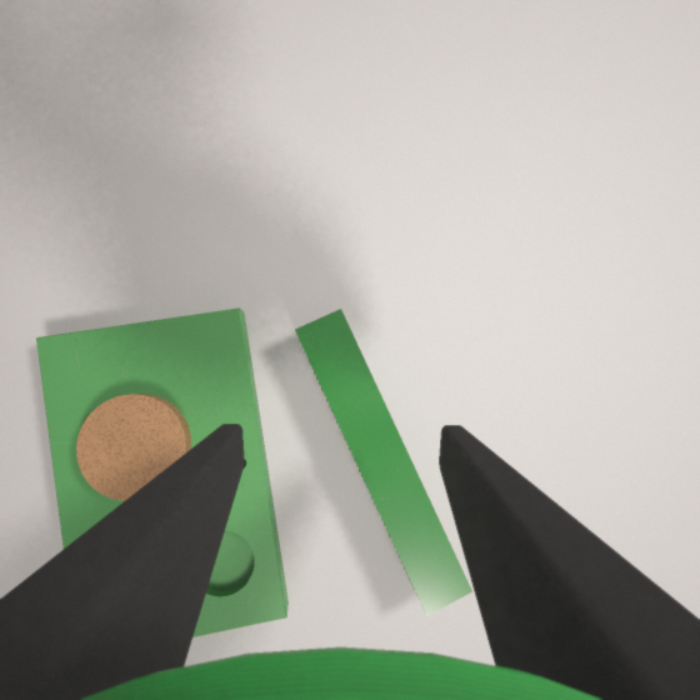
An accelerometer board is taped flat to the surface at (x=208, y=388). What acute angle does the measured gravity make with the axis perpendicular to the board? 0°
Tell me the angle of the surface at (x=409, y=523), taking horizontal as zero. 0°
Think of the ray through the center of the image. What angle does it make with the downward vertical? 6°
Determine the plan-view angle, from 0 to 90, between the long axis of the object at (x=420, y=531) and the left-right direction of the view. 65°
